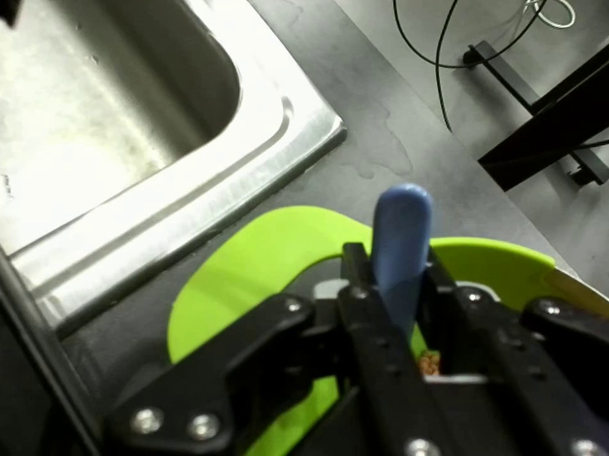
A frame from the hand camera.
From the viewpoint of this photo, the spot at (x=157, y=365) is 22.3 centimetres away.
The spot at (x=81, y=344) is farther from the camera than the utensil at (x=401, y=253) by 6.9 centimetres.
The spot at (x=16, y=193) and the utensil at (x=401, y=253) are 32.6 centimetres apart.
As the crow flies, the spot at (x=191, y=76) to the spot at (x=157, y=365) is 21.6 centimetres.
Depth-wise, the spot at (x=202, y=54) exceeds the spot at (x=479, y=427) by 22.6 centimetres.
In terms of distance to the camera, between the spot at (x=191, y=76) and the spot at (x=104, y=285) the larger belongs to the spot at (x=191, y=76).
A string stretched from the spot at (x=81, y=344) to the spot at (x=202, y=54) would measure 19.6 centimetres.
